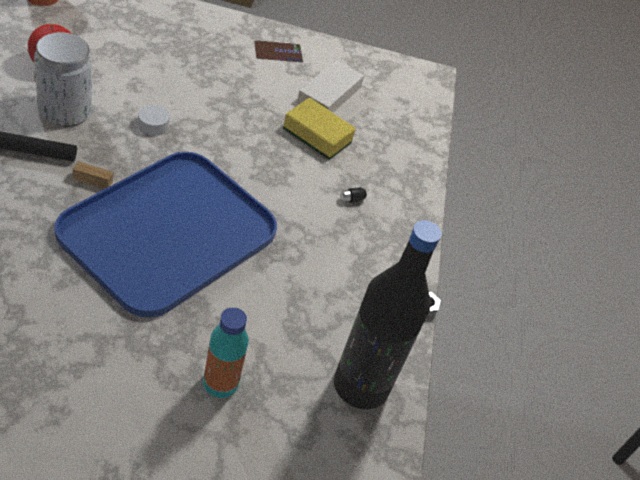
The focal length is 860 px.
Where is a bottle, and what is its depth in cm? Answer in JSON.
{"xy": [387, 324], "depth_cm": 95.8}
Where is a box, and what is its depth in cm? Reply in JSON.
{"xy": [332, 86], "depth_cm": 147.2}
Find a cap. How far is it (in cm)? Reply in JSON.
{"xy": [153, 120], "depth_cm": 133.7}
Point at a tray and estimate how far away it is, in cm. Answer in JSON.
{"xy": [165, 232], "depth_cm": 121.6}
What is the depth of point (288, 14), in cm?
291.3
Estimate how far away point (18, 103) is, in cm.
133.5
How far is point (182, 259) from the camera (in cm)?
119.0
